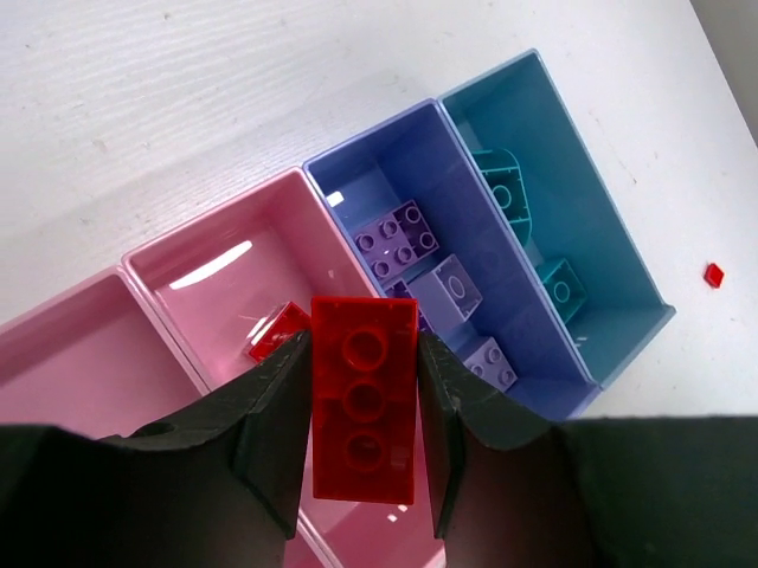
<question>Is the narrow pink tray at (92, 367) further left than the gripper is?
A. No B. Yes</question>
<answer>B</answer>
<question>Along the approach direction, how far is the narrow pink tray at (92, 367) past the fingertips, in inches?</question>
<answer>0.9 inches.</answer>
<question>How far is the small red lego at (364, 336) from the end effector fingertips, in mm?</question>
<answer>16 millimeters.</answer>
